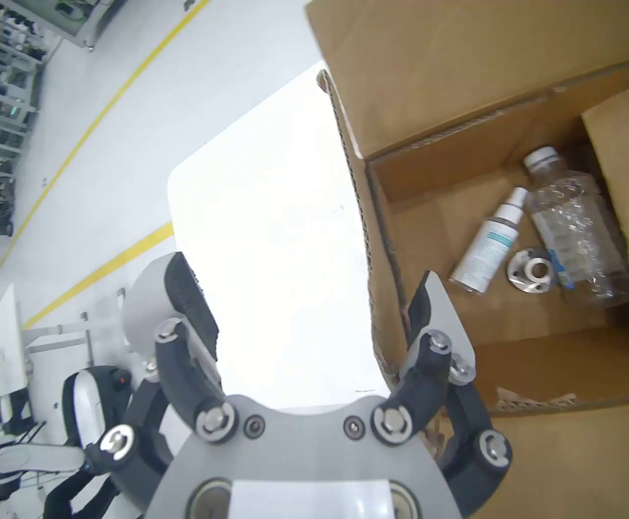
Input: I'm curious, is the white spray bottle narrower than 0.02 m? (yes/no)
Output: No
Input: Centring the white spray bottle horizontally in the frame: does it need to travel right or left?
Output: Left
